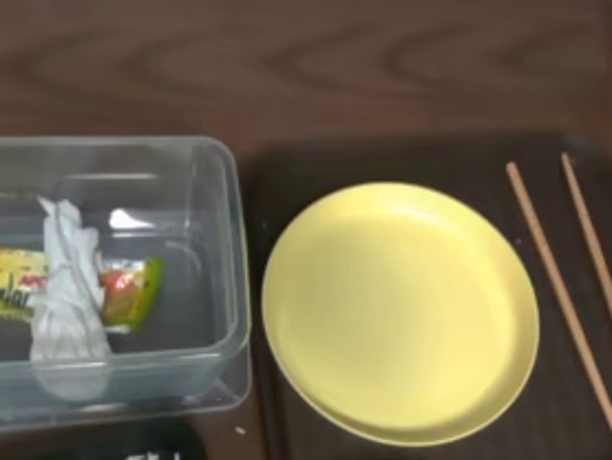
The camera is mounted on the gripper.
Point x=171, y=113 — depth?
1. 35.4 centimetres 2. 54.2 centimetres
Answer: 2
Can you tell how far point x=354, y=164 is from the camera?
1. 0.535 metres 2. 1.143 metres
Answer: 1
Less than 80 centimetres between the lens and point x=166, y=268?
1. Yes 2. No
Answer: 1
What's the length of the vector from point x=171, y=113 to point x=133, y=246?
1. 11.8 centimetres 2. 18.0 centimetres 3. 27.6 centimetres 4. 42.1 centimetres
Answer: 1
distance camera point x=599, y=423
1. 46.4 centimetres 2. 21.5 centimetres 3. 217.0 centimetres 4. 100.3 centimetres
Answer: 1
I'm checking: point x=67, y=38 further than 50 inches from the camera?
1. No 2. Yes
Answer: 1
